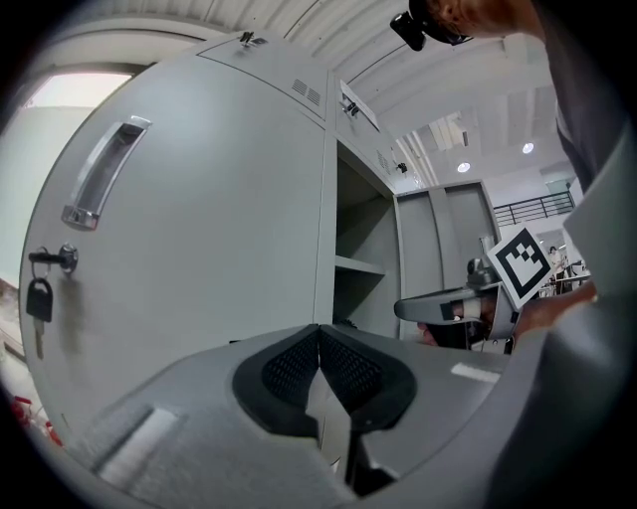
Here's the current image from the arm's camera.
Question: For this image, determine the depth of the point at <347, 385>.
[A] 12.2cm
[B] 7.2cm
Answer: B

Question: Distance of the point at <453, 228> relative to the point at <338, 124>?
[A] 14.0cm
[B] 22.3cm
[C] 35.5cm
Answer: C

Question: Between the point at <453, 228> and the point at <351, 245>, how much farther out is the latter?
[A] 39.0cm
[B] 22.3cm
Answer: B

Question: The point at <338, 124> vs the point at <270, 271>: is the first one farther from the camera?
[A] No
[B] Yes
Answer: B

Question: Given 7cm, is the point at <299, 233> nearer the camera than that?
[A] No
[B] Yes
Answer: A

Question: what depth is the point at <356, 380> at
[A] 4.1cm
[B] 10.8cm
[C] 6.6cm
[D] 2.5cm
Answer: C

